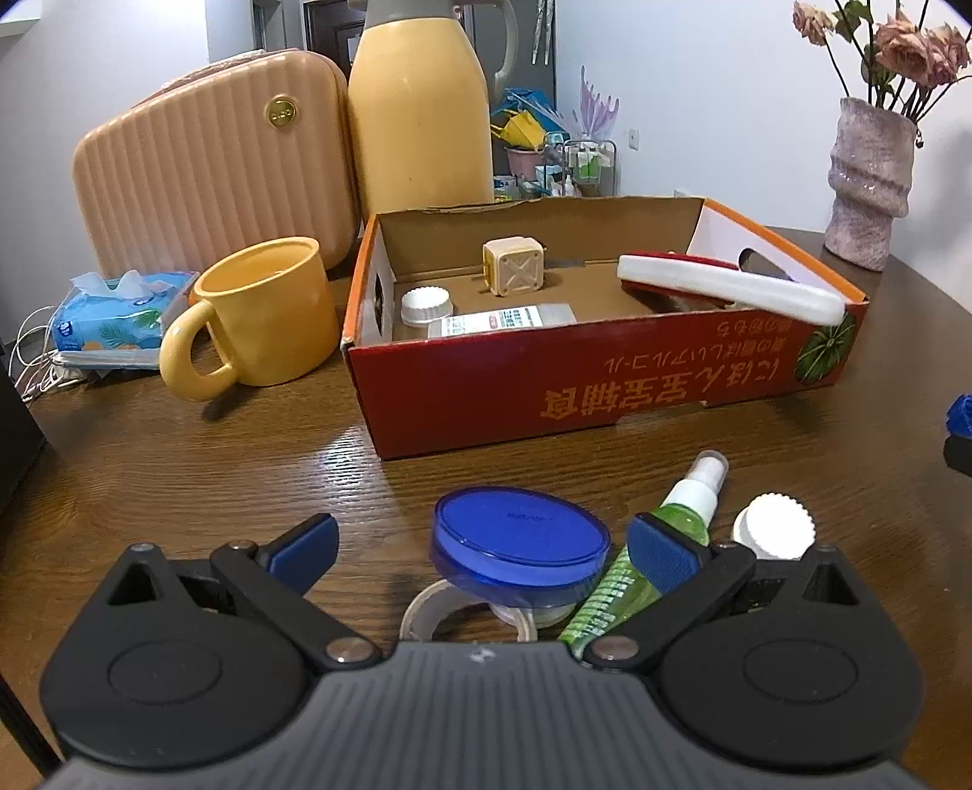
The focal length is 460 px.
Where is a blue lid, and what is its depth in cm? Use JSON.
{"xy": [520, 538], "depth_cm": 15.1}
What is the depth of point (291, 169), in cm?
34.2
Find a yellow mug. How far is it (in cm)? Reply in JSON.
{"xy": [268, 316], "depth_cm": 26.1}
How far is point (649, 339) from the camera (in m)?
0.204
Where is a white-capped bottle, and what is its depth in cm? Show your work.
Pixel: (426, 304)
Opposite edges: (401, 307), (452, 307)
Apparent size = 452 − 401 = 51 px
Physical size ≈ 3.9 cm
Distance = focal length × physical size ÷ apparent size = 460 × 3.9 ÷ 51 = 35.2 cm
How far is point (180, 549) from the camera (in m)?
0.189
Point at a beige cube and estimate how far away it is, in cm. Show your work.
Pixel: (514, 268)
Opposite edges: (483, 267), (543, 265)
Apparent size = √((543 − 483)² + (267 − 265)²) = 60 px
Physical size ≈ 5.0 cm
Distance = focal length × physical size ÷ apparent size = 460 × 5.0 ÷ 60 = 38.3 cm
